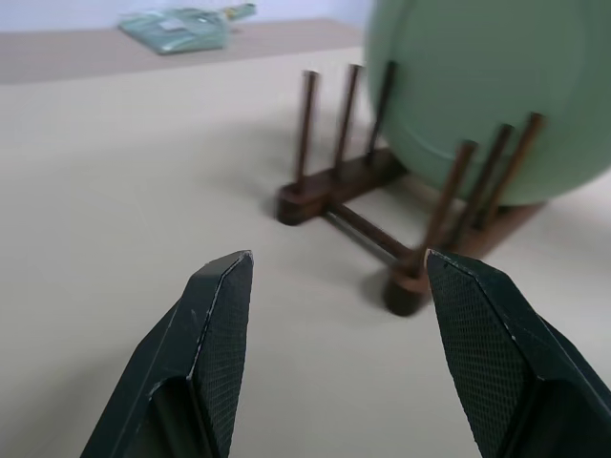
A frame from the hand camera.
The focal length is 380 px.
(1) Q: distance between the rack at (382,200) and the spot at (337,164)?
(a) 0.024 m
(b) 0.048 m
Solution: (b)
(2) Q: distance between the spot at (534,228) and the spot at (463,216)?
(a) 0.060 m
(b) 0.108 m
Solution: (b)
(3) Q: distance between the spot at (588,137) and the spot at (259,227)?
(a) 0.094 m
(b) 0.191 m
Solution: (b)
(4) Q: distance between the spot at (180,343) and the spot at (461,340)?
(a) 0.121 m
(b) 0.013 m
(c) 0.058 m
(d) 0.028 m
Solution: (c)
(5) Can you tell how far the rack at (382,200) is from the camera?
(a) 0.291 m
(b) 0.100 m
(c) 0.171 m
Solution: (a)
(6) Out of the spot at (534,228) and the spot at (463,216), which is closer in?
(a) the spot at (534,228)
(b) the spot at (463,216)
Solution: (b)
